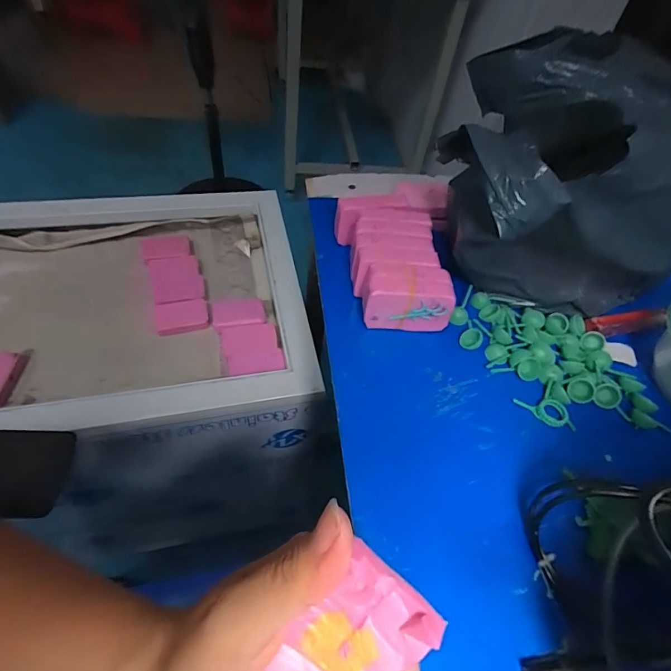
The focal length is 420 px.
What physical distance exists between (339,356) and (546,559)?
0.20m

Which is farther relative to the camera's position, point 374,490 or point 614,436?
point 614,436

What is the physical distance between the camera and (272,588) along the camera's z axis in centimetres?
14.6

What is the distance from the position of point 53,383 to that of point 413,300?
1.483 feet

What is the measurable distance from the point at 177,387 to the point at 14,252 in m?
0.40

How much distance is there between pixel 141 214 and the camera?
2.207 ft

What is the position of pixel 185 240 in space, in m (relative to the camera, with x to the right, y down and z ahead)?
(-0.240, -0.152, 0.676)

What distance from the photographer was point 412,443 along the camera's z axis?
0.31 metres

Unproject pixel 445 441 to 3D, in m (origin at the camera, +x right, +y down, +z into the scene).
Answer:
(0.081, 0.078, 0.312)

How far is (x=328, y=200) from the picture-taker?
1.543ft

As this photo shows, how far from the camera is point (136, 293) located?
61.2 centimetres

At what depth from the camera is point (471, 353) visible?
364mm

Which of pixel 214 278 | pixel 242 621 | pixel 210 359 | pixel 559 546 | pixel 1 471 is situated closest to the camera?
pixel 242 621

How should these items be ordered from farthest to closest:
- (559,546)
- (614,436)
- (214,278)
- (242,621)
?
(214,278)
(614,436)
(559,546)
(242,621)

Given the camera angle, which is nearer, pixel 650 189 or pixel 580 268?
pixel 650 189

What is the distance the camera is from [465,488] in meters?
0.29

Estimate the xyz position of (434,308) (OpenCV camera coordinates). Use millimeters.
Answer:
(80, -21, 343)

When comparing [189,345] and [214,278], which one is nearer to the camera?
[189,345]

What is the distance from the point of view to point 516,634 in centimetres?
24.3

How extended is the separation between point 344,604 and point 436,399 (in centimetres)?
20.1

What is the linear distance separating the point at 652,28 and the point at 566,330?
1227mm

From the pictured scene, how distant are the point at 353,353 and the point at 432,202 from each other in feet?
0.67

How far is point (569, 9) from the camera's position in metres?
1.02
